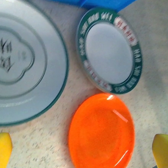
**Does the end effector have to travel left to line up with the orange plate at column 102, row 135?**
No

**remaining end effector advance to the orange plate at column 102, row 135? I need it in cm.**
13.8 cm

